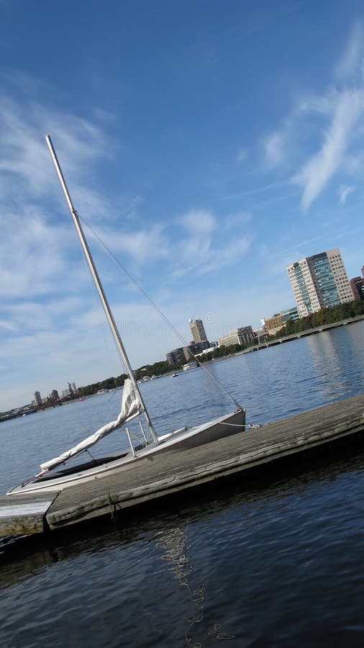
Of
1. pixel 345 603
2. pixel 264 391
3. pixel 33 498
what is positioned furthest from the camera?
pixel 264 391

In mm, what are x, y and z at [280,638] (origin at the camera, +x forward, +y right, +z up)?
(7164, 1546, -4908)

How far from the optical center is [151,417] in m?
59.8

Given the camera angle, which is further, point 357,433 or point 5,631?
point 357,433

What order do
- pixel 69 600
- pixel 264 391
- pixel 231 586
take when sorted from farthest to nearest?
pixel 264 391
pixel 69 600
pixel 231 586

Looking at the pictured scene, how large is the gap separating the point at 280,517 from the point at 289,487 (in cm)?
236

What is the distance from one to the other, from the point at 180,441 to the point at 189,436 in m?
0.47

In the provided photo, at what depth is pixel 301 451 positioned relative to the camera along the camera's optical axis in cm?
1584

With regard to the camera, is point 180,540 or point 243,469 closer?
point 180,540

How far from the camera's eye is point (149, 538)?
44.0ft

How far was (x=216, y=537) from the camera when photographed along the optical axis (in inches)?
467

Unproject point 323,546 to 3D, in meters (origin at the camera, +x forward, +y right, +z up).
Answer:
(9.77, 3.01, -4.73)

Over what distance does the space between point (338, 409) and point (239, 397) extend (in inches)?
1319

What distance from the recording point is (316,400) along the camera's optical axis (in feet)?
109

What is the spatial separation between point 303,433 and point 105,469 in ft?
27.4

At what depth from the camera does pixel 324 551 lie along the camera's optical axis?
374 inches

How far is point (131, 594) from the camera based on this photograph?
10.1 m

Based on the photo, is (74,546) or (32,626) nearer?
(32,626)

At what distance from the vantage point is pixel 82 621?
9.62 metres

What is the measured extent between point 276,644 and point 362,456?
924 centimetres

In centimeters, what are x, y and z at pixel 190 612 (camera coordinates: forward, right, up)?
(862, 16, -542)

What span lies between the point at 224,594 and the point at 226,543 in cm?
243

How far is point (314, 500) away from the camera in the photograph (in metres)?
12.5
